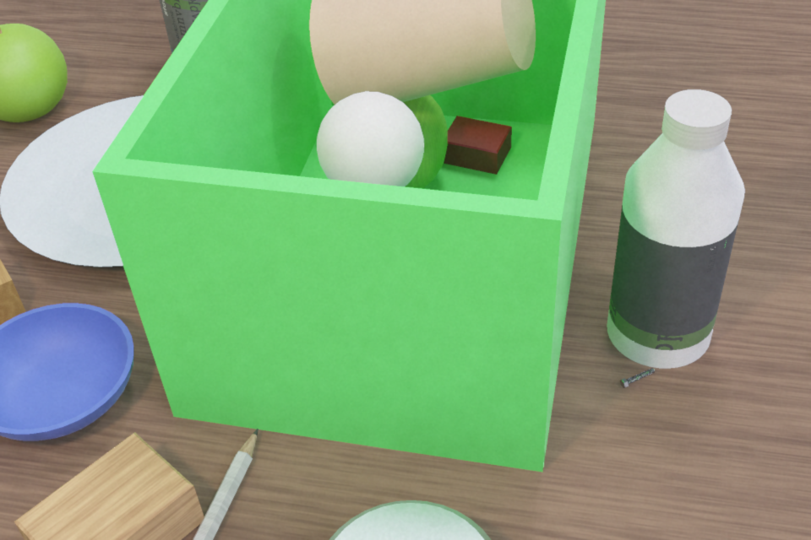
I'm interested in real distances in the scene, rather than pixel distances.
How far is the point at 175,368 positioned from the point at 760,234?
363 mm

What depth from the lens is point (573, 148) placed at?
1.435 feet

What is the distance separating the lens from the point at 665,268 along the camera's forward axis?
51.7 cm

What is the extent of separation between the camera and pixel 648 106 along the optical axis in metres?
0.742

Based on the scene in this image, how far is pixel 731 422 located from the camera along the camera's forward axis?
0.540 m

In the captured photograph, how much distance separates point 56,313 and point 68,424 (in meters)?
0.087

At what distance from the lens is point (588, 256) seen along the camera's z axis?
2.082ft

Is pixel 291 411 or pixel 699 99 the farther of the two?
pixel 291 411

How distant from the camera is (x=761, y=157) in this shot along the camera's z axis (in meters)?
0.695

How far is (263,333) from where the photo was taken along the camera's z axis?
49.4 centimetres

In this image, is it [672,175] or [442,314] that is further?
[672,175]

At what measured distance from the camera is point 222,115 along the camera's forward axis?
0.552 m

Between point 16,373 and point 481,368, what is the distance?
10.79 inches

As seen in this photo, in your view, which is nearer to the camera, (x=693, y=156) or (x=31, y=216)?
(x=693, y=156)

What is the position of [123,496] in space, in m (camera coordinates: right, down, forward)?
(-0.133, 0.107, 0.486)

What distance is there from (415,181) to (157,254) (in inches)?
8.57

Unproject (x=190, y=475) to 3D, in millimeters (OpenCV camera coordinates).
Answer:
(-111, 106, 532)
